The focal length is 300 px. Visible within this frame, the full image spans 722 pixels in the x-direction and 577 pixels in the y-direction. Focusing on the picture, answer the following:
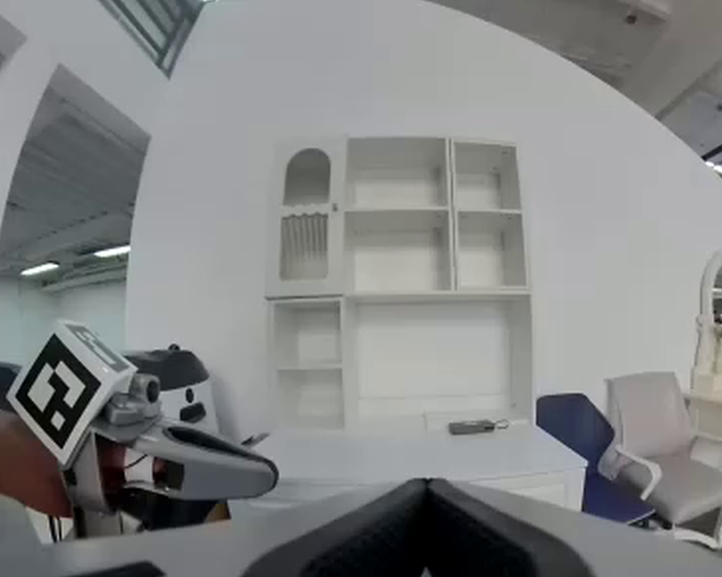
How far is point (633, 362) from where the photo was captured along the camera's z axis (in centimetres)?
105.8

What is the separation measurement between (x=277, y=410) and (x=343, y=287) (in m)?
0.520

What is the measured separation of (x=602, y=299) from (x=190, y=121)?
2.488m

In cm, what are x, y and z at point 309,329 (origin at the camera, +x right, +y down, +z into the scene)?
(-23.2, 17.7, 135.2)

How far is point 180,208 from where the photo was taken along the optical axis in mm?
1589

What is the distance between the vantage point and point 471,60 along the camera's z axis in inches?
57.07

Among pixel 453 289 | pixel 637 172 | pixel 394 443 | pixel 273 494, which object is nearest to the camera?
pixel 273 494

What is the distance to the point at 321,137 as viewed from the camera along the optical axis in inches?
47.59

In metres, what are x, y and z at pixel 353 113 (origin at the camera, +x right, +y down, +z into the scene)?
(-0.069, -0.897, 1.487)

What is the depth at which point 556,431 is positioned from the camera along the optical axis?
1.011 m

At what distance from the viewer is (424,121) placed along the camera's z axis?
141.8 centimetres

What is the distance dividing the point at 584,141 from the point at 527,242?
886mm

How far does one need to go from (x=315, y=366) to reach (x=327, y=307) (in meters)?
0.246

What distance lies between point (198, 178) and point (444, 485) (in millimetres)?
1890

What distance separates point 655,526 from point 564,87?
2.305 metres

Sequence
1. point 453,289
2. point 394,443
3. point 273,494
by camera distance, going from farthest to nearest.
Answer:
point 453,289 > point 394,443 > point 273,494

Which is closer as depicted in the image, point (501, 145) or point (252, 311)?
point (501, 145)

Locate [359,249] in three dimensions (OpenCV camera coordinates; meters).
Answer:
(-0.011, -0.174, 1.370)

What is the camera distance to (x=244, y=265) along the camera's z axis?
145.4 cm

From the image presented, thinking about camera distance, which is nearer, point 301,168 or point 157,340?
point 301,168

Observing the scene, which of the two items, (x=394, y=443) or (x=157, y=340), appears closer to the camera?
(x=394, y=443)

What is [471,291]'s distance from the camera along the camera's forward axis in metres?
1.026

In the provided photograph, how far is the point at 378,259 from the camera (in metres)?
1.348
